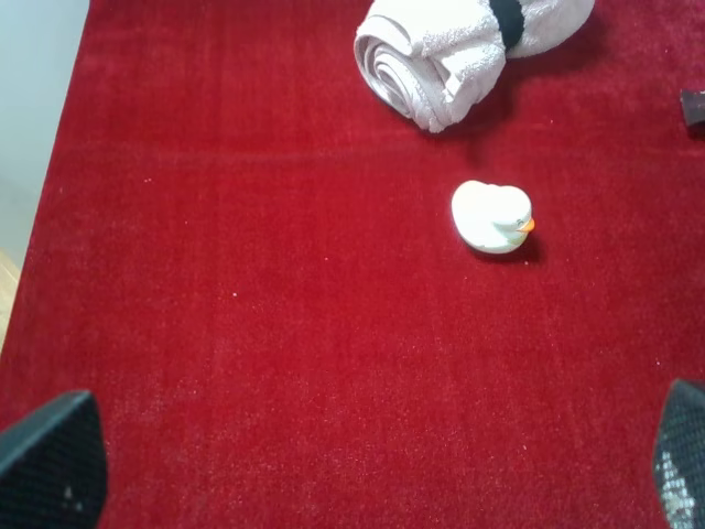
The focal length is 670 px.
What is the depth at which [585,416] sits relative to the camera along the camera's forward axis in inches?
14.51

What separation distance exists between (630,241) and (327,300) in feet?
0.635

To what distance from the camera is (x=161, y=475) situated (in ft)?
1.154

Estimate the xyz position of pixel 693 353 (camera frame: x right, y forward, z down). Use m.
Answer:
(0.196, 0.387, 0.053)

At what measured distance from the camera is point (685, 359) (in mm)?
385

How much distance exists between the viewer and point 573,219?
43.0cm

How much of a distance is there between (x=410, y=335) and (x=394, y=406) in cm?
4.3

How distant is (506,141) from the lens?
18.16 inches

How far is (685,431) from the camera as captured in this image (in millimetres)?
104

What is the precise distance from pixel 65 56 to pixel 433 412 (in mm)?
394

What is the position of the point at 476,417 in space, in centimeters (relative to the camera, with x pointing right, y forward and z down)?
(6.8, 36.8, 8.5)

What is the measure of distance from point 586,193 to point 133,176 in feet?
0.978

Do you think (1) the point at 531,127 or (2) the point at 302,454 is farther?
(1) the point at 531,127

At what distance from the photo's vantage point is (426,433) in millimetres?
363

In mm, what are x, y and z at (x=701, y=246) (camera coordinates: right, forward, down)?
(218, 422, -9)

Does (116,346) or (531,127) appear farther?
(531,127)

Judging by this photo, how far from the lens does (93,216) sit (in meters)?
0.430

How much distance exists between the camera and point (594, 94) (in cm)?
48.3

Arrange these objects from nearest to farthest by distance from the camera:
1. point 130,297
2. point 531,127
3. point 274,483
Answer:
point 274,483
point 130,297
point 531,127

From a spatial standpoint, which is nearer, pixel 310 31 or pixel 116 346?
pixel 116 346

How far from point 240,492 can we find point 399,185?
0.213 meters

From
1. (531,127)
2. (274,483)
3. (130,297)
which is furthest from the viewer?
(531,127)

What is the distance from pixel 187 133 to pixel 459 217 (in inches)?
7.79
